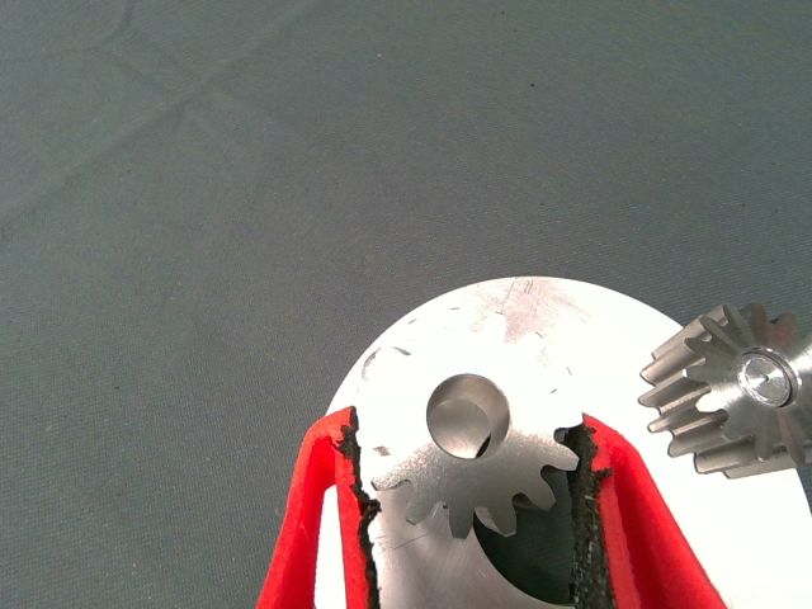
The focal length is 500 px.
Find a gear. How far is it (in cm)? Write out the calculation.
Location: (731, 379)
Edge pixels: (725, 305), (725, 475)
Apparent size = 475 − 305 = 170 px
True size ≈ 4.2 cm
Distance from the camera = focal length × true size / apparent size = 500 × 4.2 / 170 = 12.4 cm
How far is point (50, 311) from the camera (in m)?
0.152
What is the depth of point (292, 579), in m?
0.065
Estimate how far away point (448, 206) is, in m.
0.172
